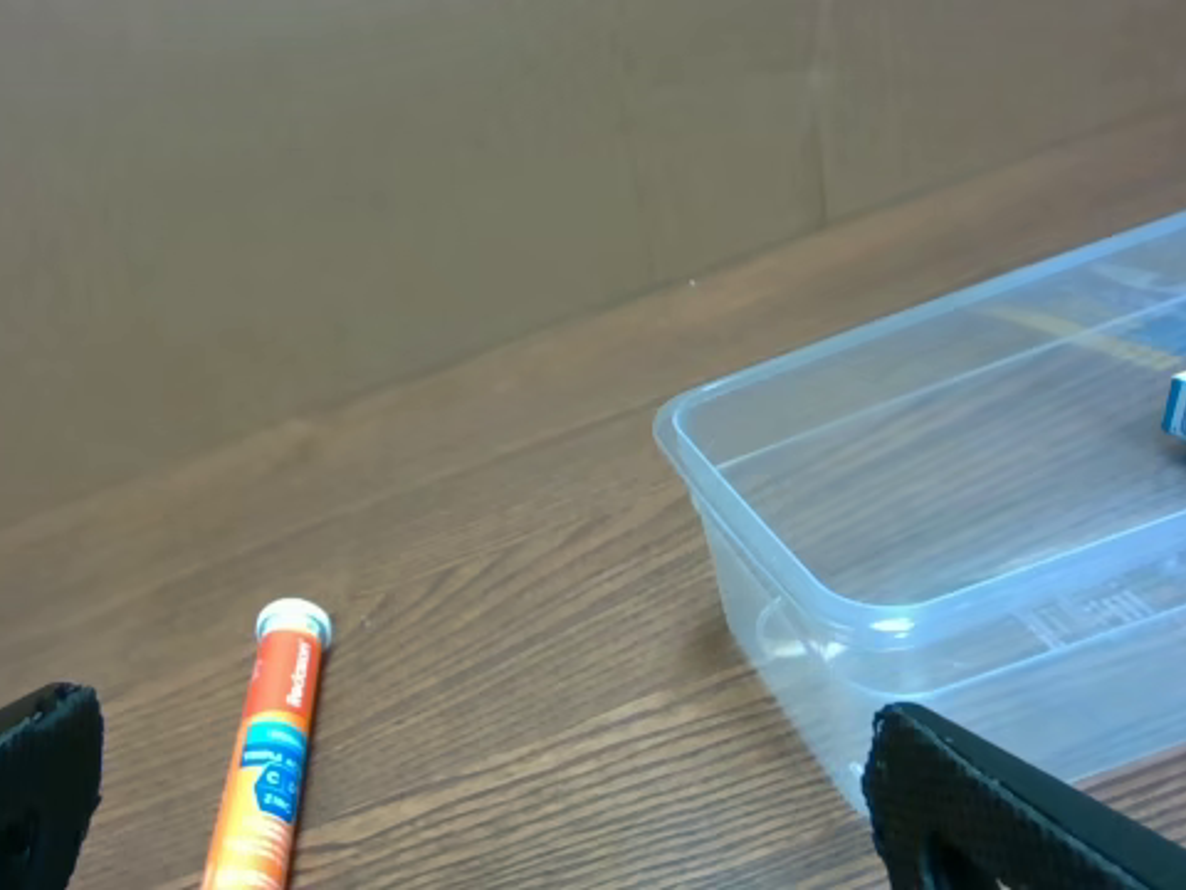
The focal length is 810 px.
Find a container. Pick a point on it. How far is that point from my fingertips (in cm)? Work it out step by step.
Where the fingertips would meet: at (475, 732), depth: about 9.5 cm
Container: at (992, 555), depth: about 31.2 cm
Forward = object depth - fingertip depth = 31.2 - 9.5 = 21.7 cm
Right of the fingertips: about 20.0 cm
Down from the fingertips: about 0.8 cm
Distance = sqrt(forward^2 + right^2 + down^2) = sqrt(21.7^2 + 20.0^2 + 0.8^2) = 29.5 cm
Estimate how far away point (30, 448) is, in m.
0.595
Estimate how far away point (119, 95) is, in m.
0.501
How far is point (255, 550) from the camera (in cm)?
47.6
